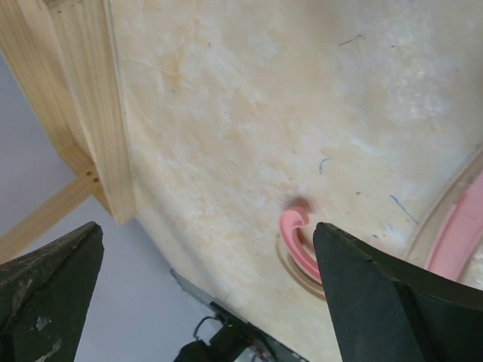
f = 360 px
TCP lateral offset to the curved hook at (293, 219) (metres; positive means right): 0.062
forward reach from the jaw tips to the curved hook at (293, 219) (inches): 3.0
